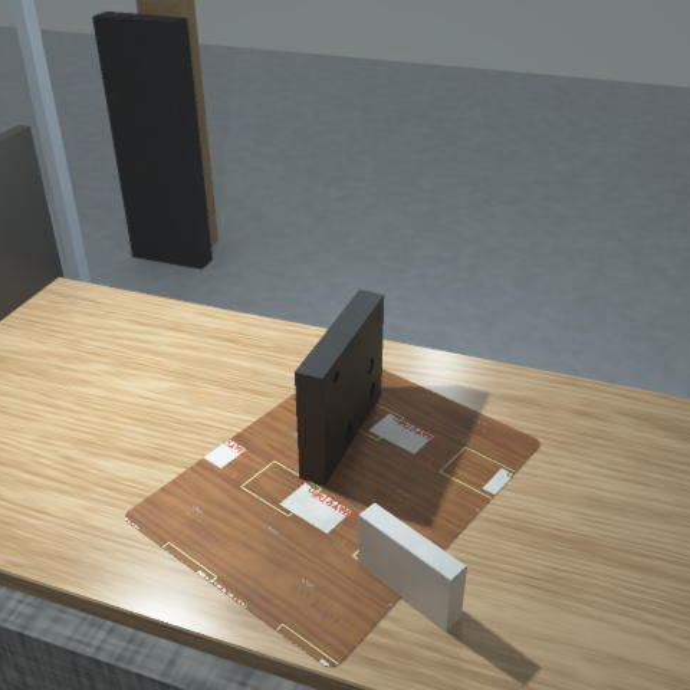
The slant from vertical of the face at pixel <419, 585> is 0 deg.
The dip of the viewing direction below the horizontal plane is 34 deg.
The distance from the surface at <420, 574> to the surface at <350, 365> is 25 centimeters.
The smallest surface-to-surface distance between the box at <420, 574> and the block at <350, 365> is 11 centimeters.
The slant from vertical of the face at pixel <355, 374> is 0 deg.
